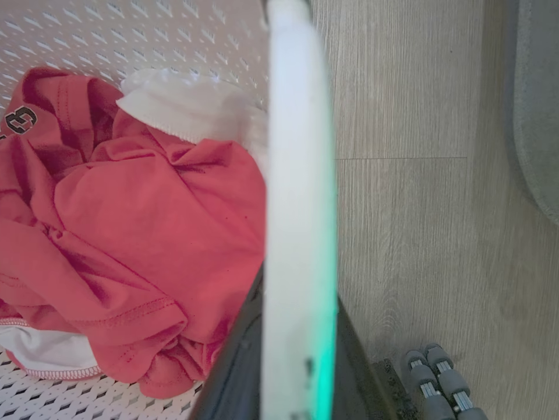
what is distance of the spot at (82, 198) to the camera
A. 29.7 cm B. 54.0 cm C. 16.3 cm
C.
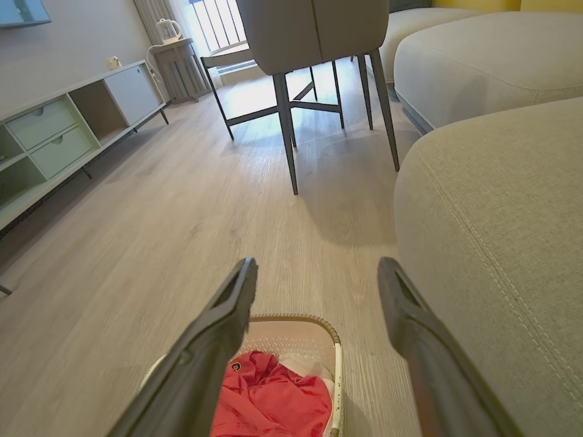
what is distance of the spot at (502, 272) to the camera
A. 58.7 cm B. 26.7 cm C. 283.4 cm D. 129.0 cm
B.
